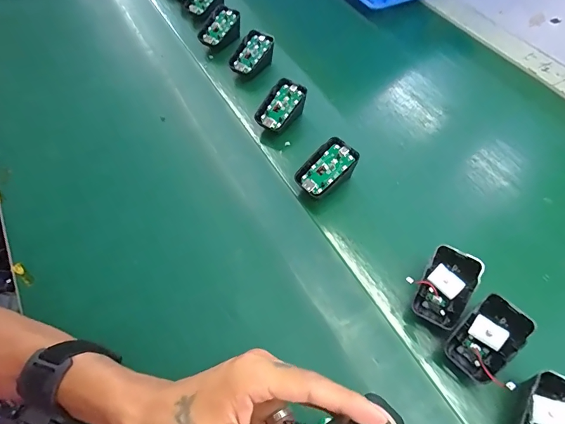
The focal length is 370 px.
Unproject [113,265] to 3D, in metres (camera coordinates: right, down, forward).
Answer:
(-0.225, 0.070, 0.498)

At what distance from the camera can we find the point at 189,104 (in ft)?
1.61

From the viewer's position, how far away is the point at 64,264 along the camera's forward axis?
18.68 inches

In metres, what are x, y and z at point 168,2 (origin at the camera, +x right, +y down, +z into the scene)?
(-0.210, -0.387, 0.691)

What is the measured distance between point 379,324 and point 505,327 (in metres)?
0.10

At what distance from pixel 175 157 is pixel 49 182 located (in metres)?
0.15

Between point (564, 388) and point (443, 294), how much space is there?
0.354 feet

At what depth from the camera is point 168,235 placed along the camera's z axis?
51.7 centimetres

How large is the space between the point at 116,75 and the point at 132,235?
0.29 m

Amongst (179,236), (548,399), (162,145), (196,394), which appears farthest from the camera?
(179,236)

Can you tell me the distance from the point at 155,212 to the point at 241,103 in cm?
19.1

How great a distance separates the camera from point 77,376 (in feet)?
0.86

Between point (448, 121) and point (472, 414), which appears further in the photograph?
point (448, 121)

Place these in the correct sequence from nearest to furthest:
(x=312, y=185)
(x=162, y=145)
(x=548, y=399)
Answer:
1. (x=548, y=399)
2. (x=312, y=185)
3. (x=162, y=145)

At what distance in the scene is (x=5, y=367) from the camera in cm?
27.4

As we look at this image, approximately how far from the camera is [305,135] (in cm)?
52.6

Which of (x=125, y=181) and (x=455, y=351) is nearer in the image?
(x=455, y=351)

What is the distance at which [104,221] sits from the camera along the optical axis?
0.49 meters

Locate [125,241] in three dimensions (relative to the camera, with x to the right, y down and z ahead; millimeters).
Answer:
(-212, 40, 504)

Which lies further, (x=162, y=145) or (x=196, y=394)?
(x=162, y=145)

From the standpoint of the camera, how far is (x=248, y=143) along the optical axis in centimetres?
46.6

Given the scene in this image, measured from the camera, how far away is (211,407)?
217mm

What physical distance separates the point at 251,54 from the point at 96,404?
0.46m
